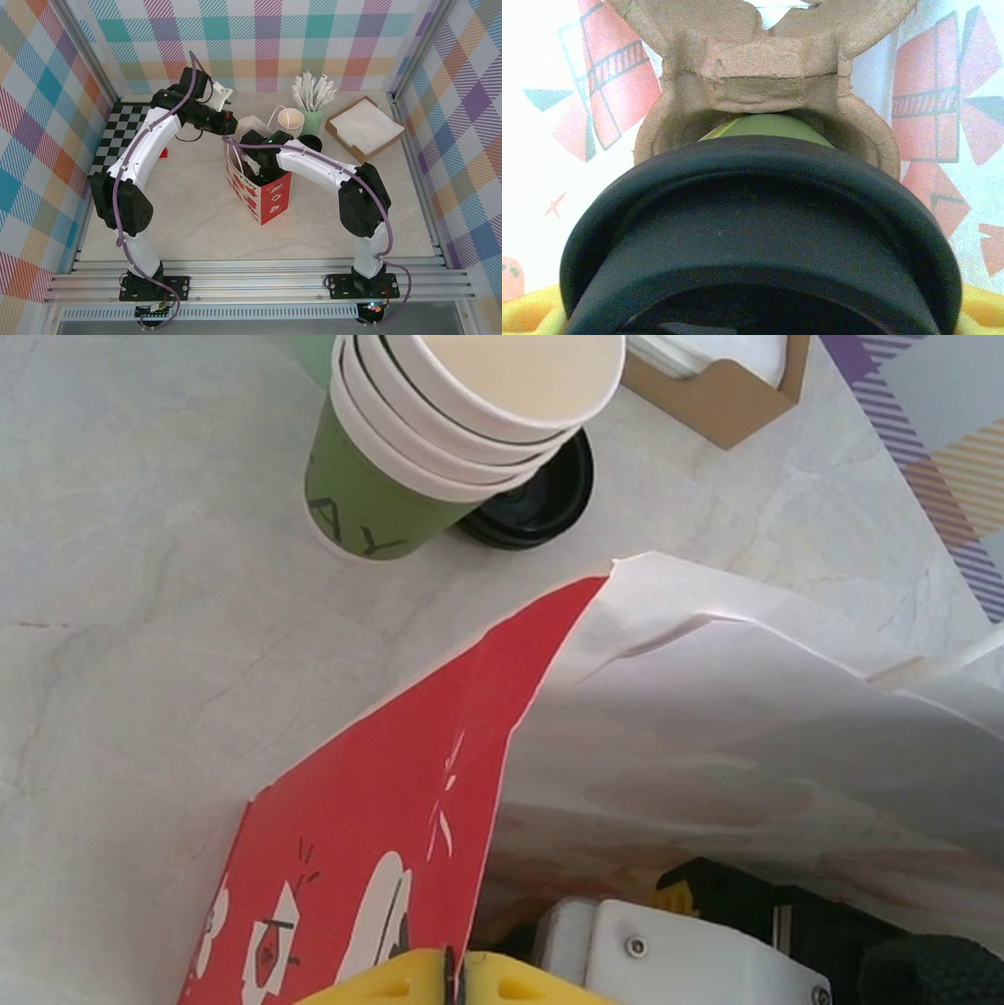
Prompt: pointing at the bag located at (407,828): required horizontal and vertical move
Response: left: 0.3 in / up: 0.2 in

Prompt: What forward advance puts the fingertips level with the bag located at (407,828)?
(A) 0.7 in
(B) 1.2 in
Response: (B) 1.2 in

